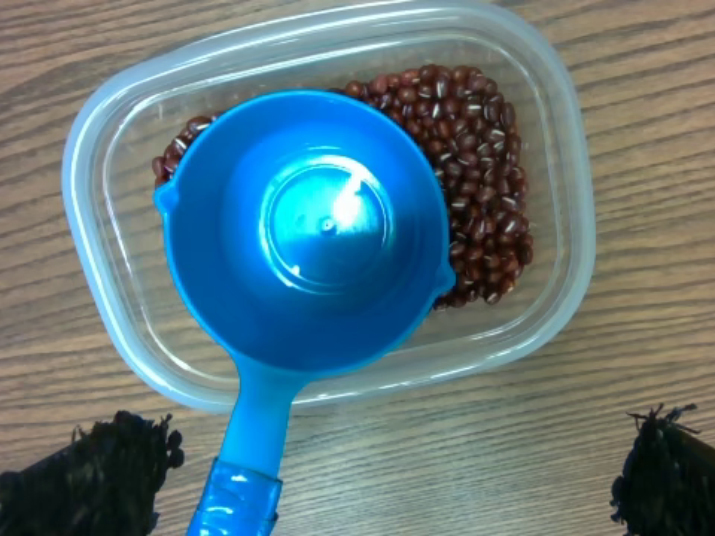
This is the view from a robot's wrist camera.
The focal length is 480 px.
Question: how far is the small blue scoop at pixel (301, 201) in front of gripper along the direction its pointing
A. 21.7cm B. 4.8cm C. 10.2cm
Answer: C

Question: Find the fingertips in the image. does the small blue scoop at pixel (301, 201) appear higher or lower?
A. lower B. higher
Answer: B

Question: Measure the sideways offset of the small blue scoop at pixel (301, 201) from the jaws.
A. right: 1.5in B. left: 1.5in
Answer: B

